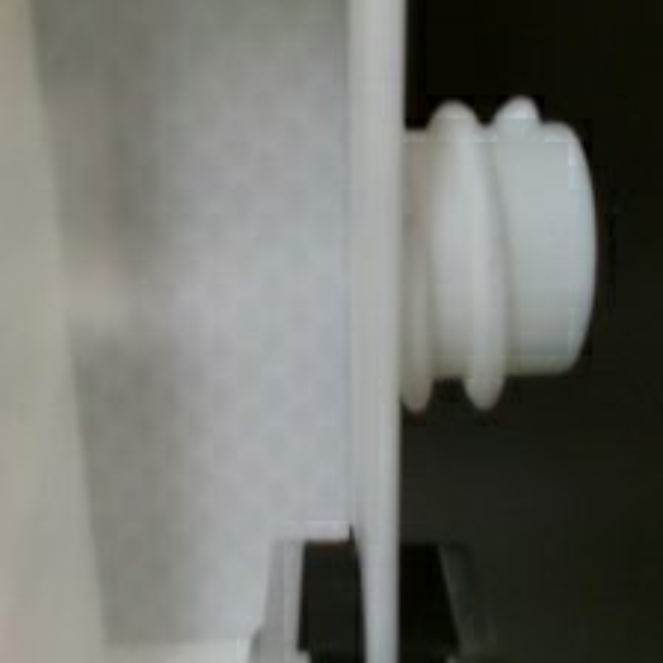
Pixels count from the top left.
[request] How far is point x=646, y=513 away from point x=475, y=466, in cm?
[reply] It comes to 4.2 centimeters.
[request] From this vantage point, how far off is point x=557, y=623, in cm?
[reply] 11.6 centimeters from the camera.
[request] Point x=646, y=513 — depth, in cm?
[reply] I'd estimate 11.0 centimeters.
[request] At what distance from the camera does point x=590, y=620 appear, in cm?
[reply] Estimated at 11.6 centimeters.
